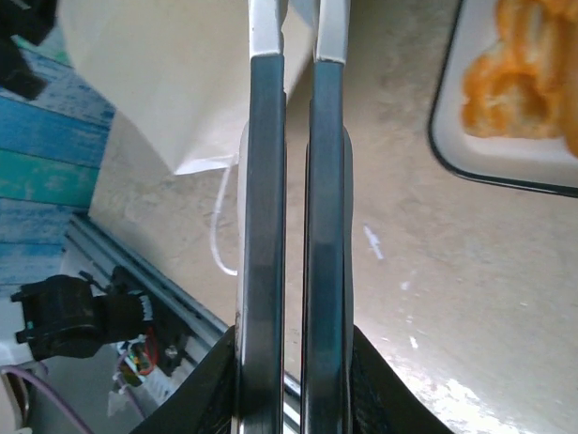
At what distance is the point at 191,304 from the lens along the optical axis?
1.501 feet

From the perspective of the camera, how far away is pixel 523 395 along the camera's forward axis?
23.9 centimetres

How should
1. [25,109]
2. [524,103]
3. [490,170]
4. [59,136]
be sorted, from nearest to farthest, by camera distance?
1. [524,103]
2. [490,170]
3. [25,109]
4. [59,136]

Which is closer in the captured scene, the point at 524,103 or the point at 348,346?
the point at 348,346

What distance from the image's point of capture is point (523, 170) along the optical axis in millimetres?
249

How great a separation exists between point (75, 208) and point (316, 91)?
750 mm

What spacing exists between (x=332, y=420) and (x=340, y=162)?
5.4 centimetres

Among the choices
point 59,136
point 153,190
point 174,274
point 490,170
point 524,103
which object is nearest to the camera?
point 524,103

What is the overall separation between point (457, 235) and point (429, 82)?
128 millimetres

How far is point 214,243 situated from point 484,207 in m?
0.293

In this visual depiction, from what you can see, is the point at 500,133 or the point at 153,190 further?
the point at 153,190

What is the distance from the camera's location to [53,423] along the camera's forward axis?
64.7 centimetres

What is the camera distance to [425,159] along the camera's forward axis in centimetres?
29.6

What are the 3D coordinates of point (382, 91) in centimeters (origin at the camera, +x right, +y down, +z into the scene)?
(8.3, -11.1, 32.7)

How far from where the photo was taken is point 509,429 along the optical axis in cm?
24.2

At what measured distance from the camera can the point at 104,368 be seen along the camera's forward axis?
56.7 centimetres

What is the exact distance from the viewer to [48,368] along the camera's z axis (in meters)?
0.688

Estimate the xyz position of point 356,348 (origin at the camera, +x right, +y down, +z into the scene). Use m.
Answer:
(0.014, 0.028, 0.077)

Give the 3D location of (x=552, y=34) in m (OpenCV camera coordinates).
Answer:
(0.162, -0.112, 0.225)

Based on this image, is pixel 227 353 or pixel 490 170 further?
pixel 490 170

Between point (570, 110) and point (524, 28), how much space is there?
6.5 cm

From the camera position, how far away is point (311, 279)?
79mm

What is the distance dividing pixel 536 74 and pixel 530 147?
0.046 meters
